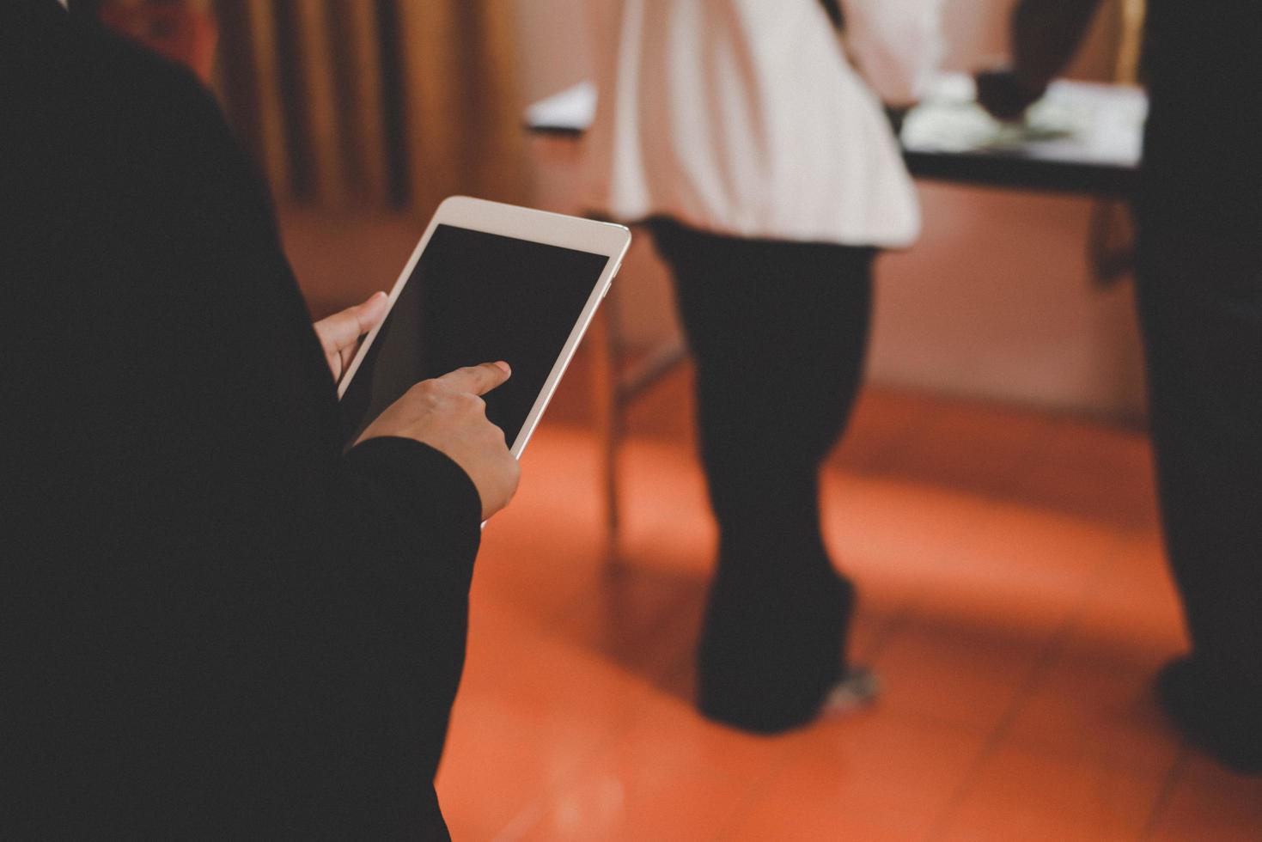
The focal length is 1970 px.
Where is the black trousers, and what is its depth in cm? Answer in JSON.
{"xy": [771, 457], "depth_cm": 302.1}
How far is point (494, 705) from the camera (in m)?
3.281
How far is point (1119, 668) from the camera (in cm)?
335.3
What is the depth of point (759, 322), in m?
2.916
